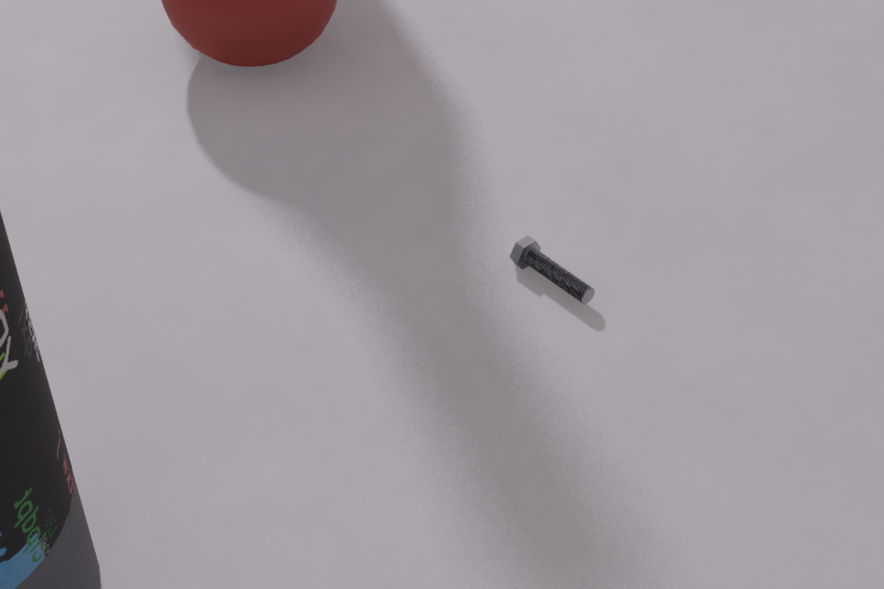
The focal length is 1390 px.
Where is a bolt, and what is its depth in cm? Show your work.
Pixel: (550, 269)
Edge pixels: (514, 243), (587, 303)
Span in pixels = √((587 - 514)² + (303 - 243)²) = 94 px
Real span ≈ 3.2 cm
Distance = focal length · real span / span in pixels = 1390 · 3.2 / 94 = 47.3 cm
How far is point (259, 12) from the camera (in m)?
0.50
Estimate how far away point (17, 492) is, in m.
0.30
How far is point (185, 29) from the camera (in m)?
0.51
